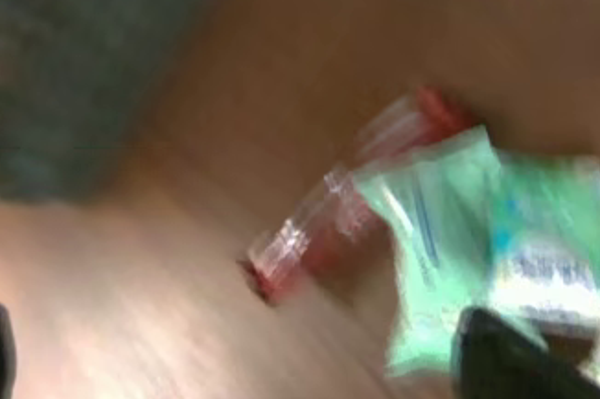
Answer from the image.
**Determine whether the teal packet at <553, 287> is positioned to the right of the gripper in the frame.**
Yes.

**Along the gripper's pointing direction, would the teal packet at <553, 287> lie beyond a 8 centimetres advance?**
Yes.

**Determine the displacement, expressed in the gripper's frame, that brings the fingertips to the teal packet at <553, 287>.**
Right 14.1 centimetres, down 10.5 centimetres, forward 13.6 centimetres.

